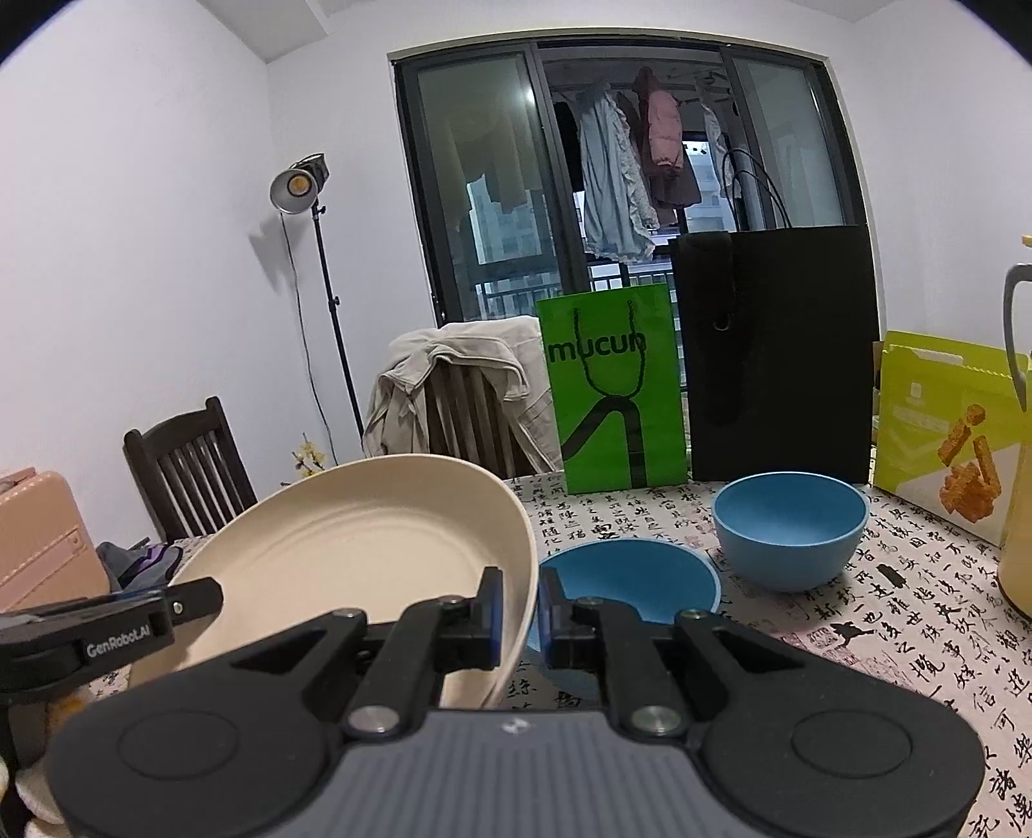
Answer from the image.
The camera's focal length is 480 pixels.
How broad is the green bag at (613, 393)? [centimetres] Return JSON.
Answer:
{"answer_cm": 17}
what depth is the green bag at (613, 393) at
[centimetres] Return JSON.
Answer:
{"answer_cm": 63}
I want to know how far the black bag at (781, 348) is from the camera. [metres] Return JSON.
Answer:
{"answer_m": 0.53}
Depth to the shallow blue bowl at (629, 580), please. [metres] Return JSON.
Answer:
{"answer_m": 0.39}
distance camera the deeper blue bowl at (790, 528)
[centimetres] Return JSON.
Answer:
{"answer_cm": 44}
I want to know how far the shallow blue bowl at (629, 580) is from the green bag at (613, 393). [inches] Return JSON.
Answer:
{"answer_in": 12}
